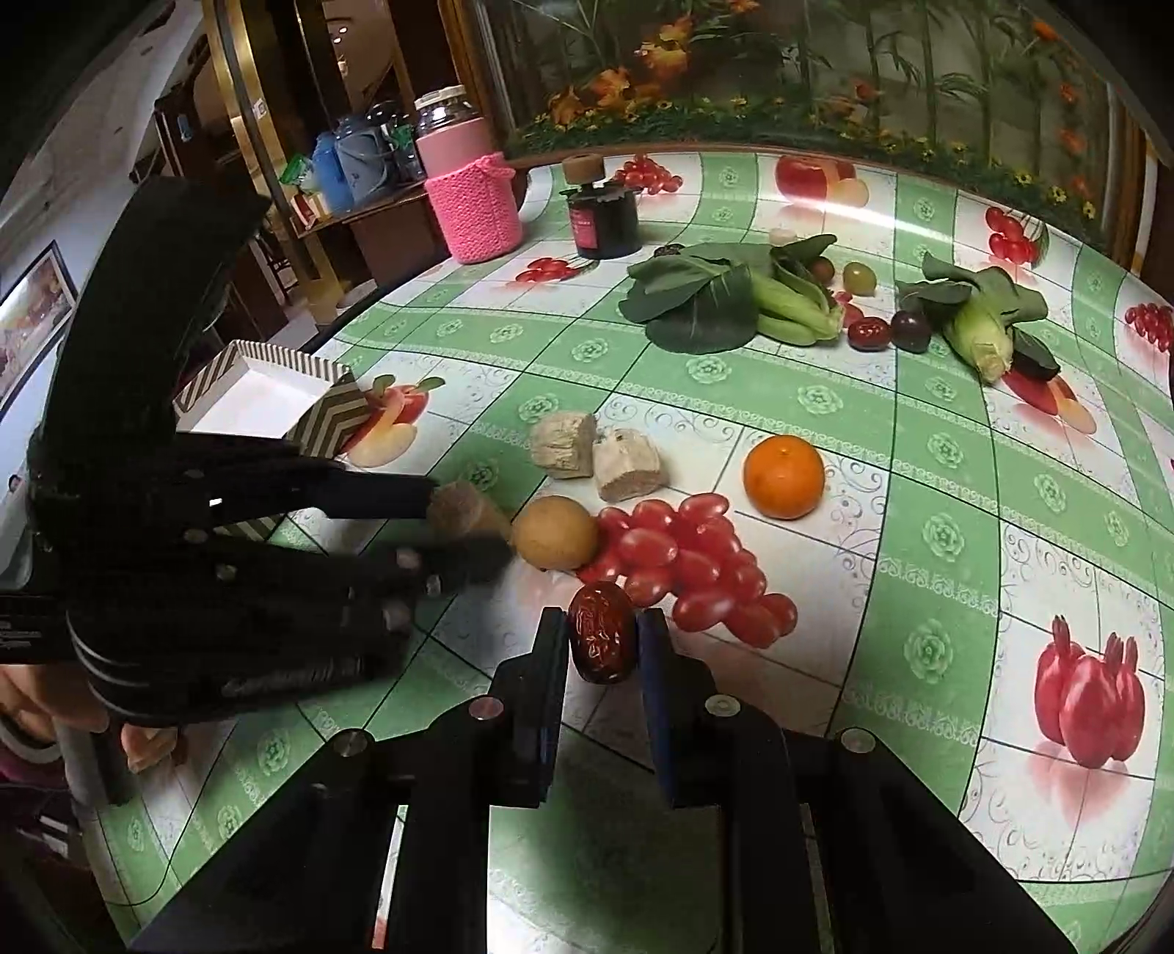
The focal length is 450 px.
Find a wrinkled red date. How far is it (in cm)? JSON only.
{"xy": [601, 639], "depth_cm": 11.4}
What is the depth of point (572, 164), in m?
0.280
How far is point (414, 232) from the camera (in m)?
1.181
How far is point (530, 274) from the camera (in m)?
0.341
